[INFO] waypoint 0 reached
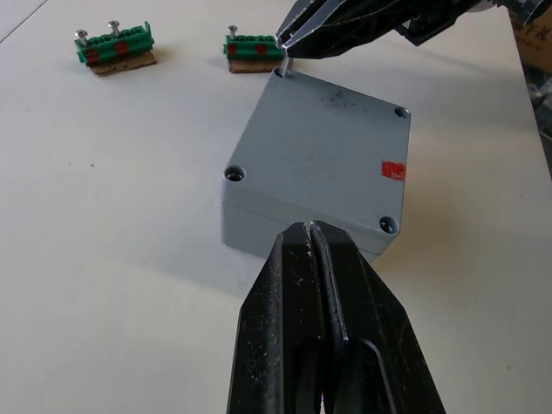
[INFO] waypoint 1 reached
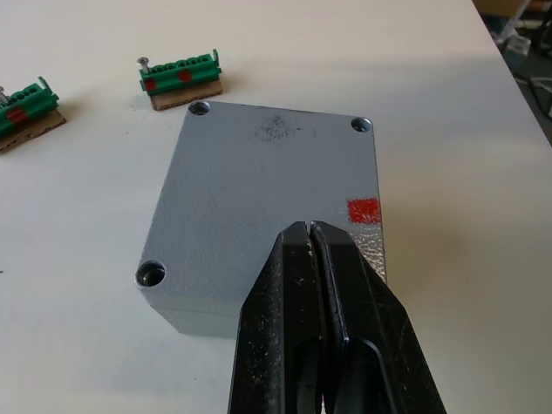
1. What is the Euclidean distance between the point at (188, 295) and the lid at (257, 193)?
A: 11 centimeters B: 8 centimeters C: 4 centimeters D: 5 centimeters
C
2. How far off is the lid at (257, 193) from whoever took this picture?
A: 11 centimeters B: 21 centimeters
A
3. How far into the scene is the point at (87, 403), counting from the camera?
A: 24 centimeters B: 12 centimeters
B
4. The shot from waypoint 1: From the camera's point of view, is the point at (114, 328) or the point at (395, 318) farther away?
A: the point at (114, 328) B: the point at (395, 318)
A
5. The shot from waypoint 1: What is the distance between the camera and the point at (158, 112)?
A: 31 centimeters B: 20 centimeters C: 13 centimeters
B
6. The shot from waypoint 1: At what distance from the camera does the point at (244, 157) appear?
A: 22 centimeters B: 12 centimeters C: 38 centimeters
B
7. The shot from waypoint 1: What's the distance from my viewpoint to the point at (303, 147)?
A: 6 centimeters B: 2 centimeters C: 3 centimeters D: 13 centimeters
D
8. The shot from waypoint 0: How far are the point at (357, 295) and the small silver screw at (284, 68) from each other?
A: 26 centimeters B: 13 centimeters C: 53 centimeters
B
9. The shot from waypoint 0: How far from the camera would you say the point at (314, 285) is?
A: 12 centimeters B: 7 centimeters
B
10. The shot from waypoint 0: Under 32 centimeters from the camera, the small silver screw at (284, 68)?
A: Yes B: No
A
